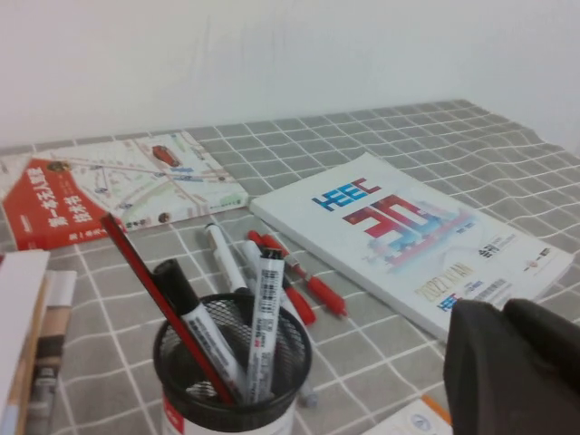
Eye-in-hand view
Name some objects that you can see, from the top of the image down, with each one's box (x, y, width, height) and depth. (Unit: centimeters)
- red and white booklet: [0, 132, 247, 117], 57.0 cm
- white magazine: [250, 154, 323, 186], 57.5 cm
- red pencil: [101, 214, 134, 189], 29.6 cm
- white marker: [205, 224, 42, 69], 52.9 cm
- red marker: [247, 230, 69, 95], 48.6 cm
- red marker: [261, 235, 86, 80], 49.6 cm
- white marker: [242, 240, 76, 168], 40.7 cm
- white marker: [246, 248, 39, 155], 31.3 cm
- white marker: [152, 259, 95, 144], 31.4 cm
- black mesh pen holder: [153, 294, 159, 138], 34.2 cm

